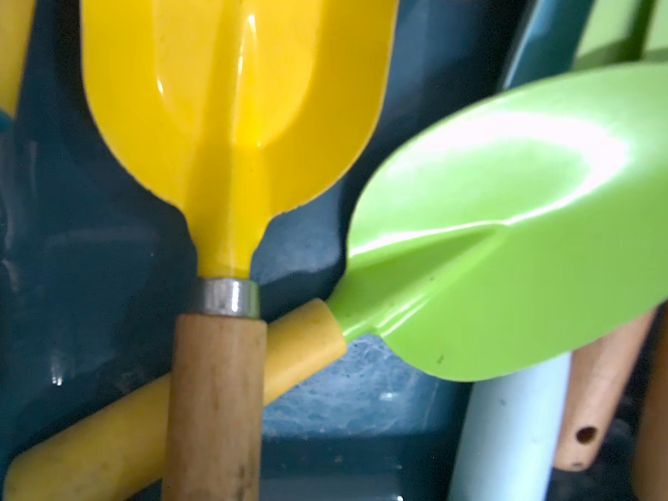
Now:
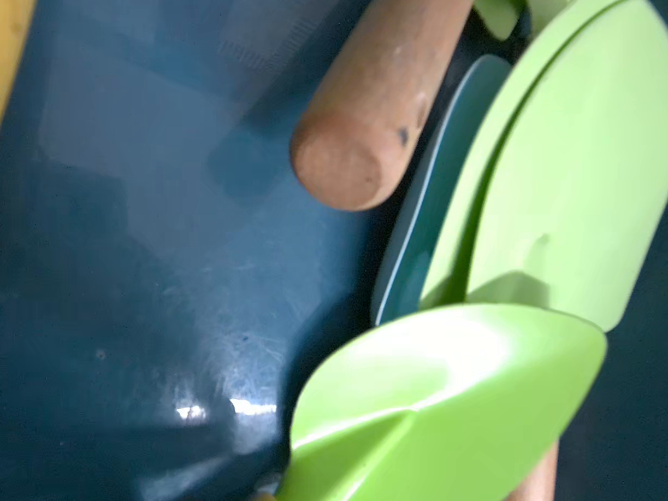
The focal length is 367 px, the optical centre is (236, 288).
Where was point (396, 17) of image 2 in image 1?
out of view
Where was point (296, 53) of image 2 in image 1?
out of view
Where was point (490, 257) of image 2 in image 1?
out of view
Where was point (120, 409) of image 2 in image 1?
hidden
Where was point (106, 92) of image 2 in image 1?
out of view
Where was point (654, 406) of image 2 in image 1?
out of view
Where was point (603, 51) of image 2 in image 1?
out of view
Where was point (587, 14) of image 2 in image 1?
out of view
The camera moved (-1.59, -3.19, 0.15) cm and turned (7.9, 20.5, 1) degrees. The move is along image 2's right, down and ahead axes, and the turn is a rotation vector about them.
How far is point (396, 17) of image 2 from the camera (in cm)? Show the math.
Match in image 1: out of view, so can't triangulate
Estimated depth ≈ 7.6 cm
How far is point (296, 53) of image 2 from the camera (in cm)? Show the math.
Match in image 1: out of view, so can't triangulate
Estimated depth ≈ 9.4 cm
